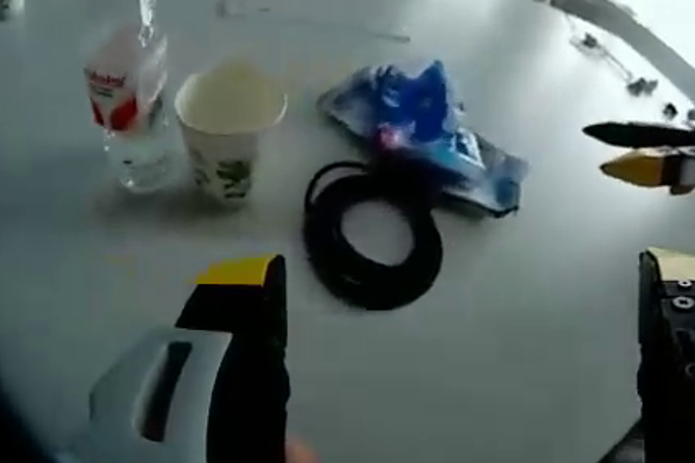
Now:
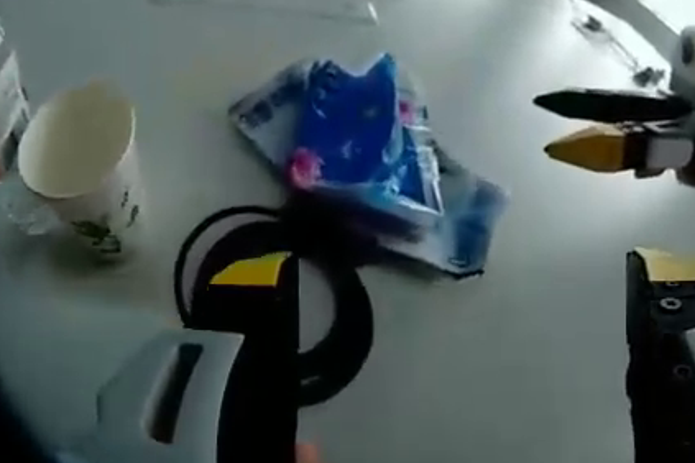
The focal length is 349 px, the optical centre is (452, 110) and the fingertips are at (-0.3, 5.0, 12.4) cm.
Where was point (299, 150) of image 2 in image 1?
[382, 124]
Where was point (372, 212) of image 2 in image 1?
[438, 167]
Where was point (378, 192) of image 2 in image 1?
[445, 151]
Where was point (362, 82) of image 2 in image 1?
[417, 82]
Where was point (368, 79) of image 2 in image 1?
[422, 79]
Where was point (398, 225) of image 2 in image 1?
[455, 178]
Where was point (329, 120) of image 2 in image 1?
[397, 107]
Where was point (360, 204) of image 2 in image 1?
[430, 161]
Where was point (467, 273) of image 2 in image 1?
[506, 210]
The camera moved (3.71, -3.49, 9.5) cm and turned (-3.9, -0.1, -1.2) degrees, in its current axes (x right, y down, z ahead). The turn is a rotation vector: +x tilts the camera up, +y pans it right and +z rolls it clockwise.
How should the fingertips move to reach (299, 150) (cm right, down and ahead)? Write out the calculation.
Match in image 1: (382, 124)
Lens distortion: too large to triangulate
Estimated depth ≈ 21.4 cm
Right of the camera ≈ -10.1 cm
Down from the camera ≈ 2.6 cm
Offset = (right, down, depth) − fingertips = (-10.1, 2.6, 21.4) − (-0.3, 5.0, 12.4) = (-9.8, -2.4, 9.0) cm
Between the fingers? no
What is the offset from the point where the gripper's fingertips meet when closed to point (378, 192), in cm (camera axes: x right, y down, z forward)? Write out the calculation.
Match in image 1: (445, 151)
Lens distortion: small
With the camera's turn undone = (445, 151) rotated by (3.9, 0.1, 1.2) degrees = (445, 127)
Disparity in x = 445 − 378 = 67 px
Pixels from centre = 445 − 452 = -7 px
Depth = (focal length × move right − pixels from centre × move ahead) / disparity = (349 × 3.71 − (-7) × 9.5) / 67 = (1294.79 − (-66.5)) / 67 = 1361.29 / 67 = 20.3 cm
Right of the camera ≈ -4.4 cm
Down from the camera ≈ 5.0 cm
Offset = (right, down, depth) − fingertips = (-4.4, 5.0, 20.3) − (-0.3, 5.0, 12.4) = (-4.1, 0.0, 7.9) cm
Between the fingers? no
